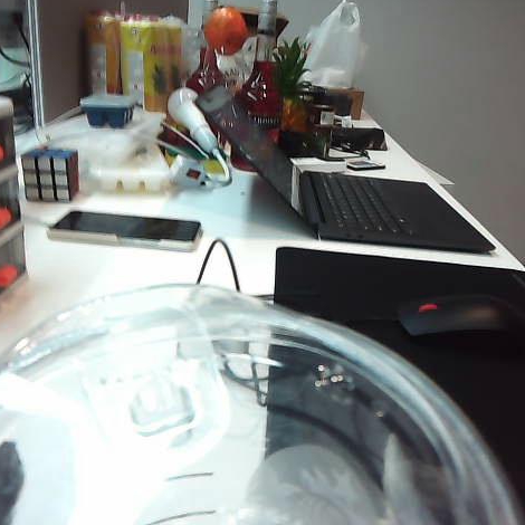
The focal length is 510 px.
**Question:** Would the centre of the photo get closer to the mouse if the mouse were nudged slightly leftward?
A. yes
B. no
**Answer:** A.

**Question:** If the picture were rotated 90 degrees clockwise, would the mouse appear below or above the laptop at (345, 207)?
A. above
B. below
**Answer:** B.

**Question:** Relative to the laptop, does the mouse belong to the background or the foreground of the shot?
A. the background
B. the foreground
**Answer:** B.

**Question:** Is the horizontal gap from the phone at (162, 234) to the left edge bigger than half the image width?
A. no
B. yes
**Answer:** A.

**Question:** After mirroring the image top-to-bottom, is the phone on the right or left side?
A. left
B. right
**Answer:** A.

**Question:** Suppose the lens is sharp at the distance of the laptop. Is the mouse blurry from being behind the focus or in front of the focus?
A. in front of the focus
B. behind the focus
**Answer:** A.

